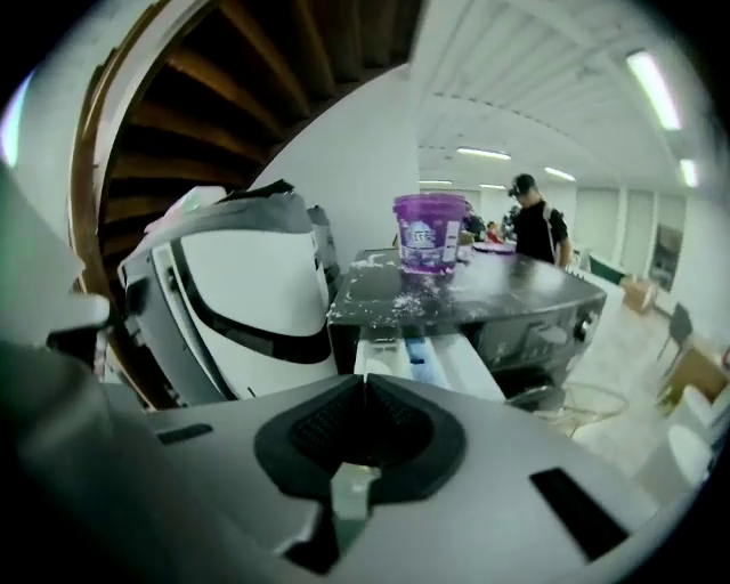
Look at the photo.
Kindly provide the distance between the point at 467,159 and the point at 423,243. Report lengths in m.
Around 4.623 metres, point to point.

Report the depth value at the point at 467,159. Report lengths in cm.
The point at 467,159 sits about 309.0 centimetres away.

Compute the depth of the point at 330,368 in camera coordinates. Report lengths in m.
Approximately 0.542 metres.

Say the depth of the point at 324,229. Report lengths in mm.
1131 millimetres.

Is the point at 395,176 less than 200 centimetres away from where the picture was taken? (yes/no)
yes

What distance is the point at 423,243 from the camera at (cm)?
I'd estimate 33.5 centimetres.

